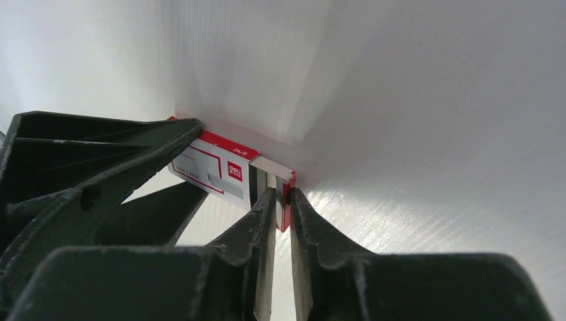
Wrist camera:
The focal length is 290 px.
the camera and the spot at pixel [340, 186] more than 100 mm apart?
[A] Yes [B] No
[A] Yes
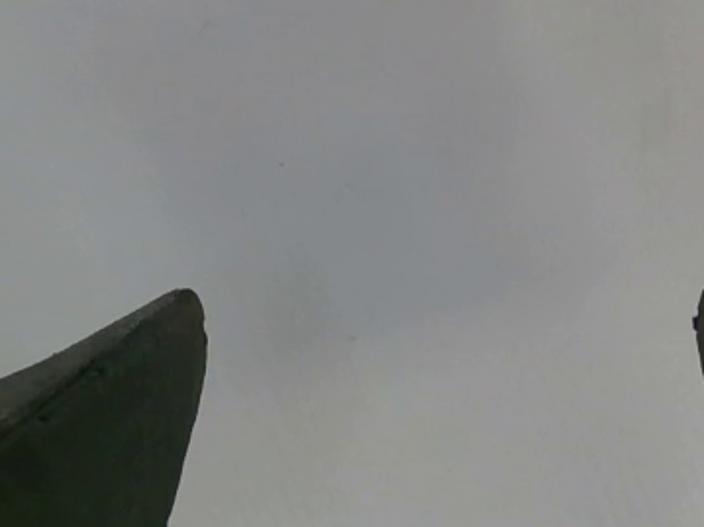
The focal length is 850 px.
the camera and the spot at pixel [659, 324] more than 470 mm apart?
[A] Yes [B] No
[B] No
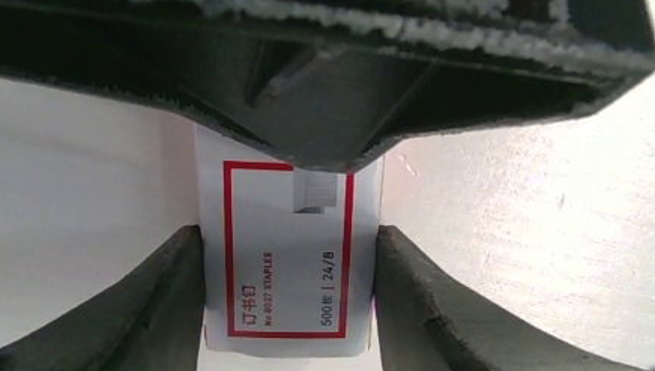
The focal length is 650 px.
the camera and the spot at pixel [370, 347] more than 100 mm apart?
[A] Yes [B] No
[A] Yes
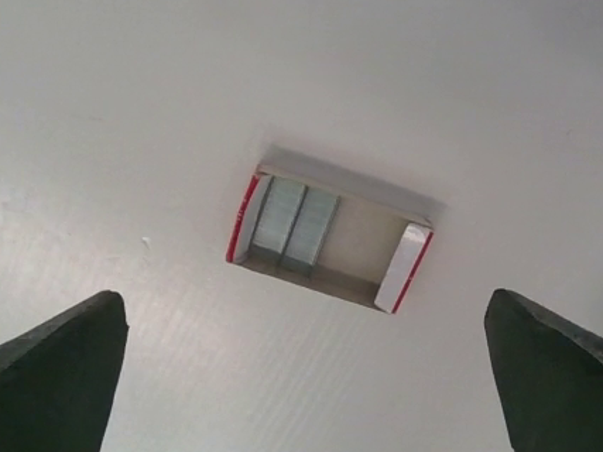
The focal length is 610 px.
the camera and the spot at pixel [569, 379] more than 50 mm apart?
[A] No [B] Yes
[B] Yes
